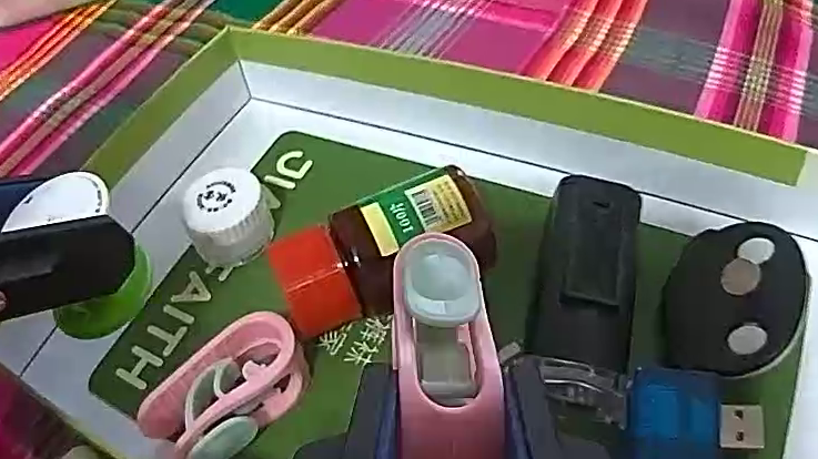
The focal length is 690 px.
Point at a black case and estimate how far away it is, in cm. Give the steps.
Position in the image: (586, 269)
Edge pixels: (536, 265), (636, 282)
Apparent span = sqrt((636 - 536)^2 + (282 - 265)^2) = 101 px
Actual span: about 2.6 cm
Distance from the camera = focal length * actual span / apparent span = 690 * 2.6 / 101 = 17.8 cm
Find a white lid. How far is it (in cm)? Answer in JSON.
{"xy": [58, 201], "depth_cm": 15.4}
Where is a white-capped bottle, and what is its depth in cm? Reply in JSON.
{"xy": [225, 214], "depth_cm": 19.6}
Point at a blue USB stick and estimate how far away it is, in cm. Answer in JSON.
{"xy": [680, 436], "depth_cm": 14.2}
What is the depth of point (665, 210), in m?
0.20
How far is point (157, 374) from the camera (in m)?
0.18
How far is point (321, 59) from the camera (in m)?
0.23
